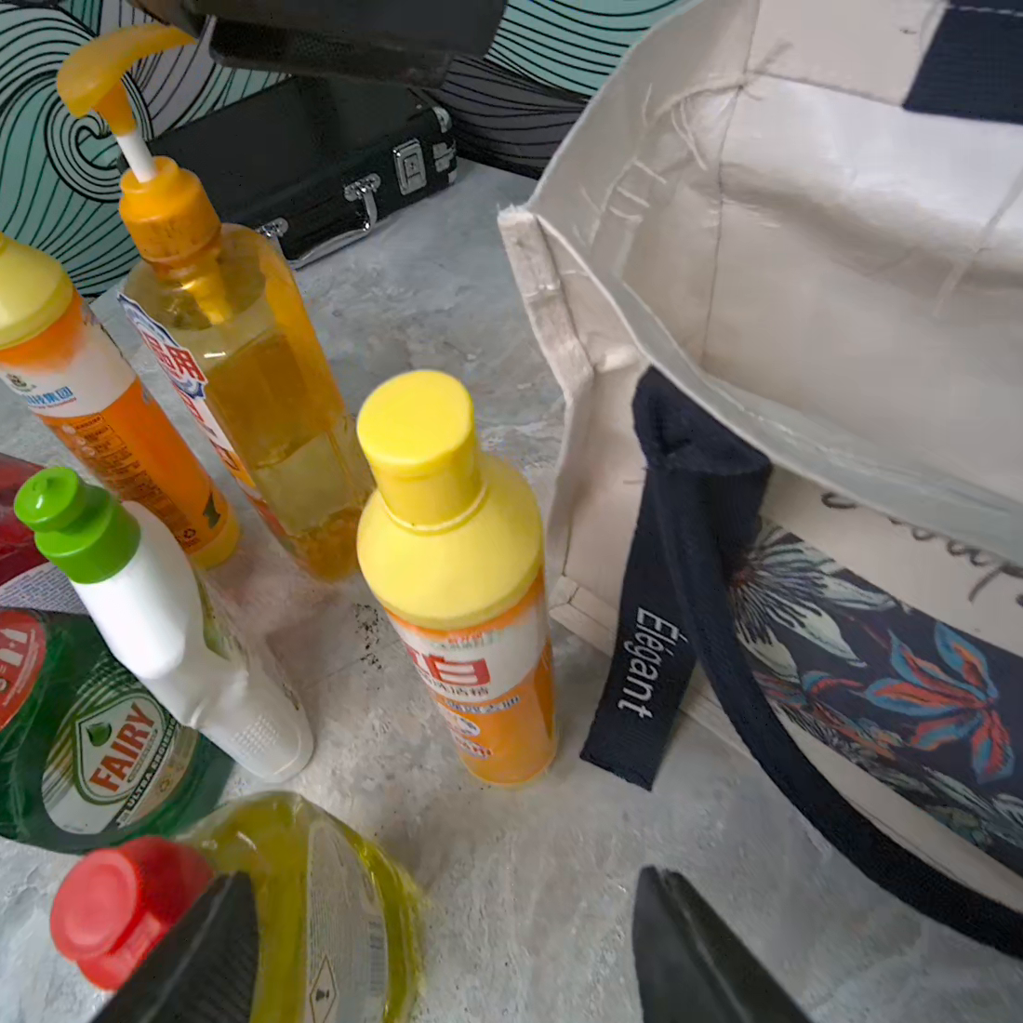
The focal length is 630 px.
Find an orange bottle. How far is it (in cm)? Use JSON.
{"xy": [20, 315], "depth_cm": 27.4}
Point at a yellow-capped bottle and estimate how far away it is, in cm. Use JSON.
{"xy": [448, 524], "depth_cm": 15.5}
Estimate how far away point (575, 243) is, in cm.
17.4
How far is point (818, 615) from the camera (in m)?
0.218
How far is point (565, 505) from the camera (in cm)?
28.9
